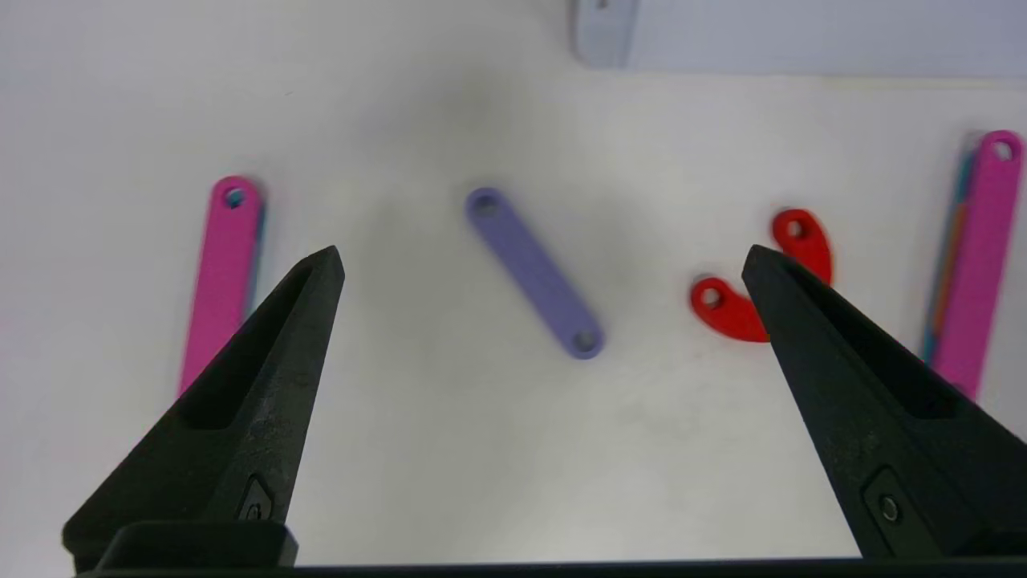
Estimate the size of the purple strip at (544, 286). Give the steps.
Physical size ≈ 8.9 cm
Edges: (474, 191), (595, 355)
Apparent size = sqrt((595 - 474)^2 + (355 - 191)^2) = 204 px
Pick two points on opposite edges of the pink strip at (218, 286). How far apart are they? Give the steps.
Physical size ≈ 2.2 cm
Edges: (195, 283), (249, 292)
Apparent size = sqrt((249 - 195)^2 + (292 - 283)^2) = 55 px
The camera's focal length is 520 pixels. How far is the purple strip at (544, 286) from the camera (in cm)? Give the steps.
Depth = focal length * physical size / apparent size = 520 * 8.9 / 204 = 22.7 cm
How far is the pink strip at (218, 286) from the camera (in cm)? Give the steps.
Depth = focal length * physical size / apparent size = 520 * 2.2 / 55 = 20.8 cm
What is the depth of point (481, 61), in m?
0.242
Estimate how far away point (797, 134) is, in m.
0.242
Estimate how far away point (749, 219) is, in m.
0.237
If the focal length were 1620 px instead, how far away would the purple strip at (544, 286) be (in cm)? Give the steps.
Depth = focal length * physical size / apparent size = 1620 * 8.9 / 204 = 70.7 cm
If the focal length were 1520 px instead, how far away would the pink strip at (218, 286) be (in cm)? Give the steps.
Depth = focal length * physical size / apparent size = 1520 * 2.2 / 55 = 60.8 cm
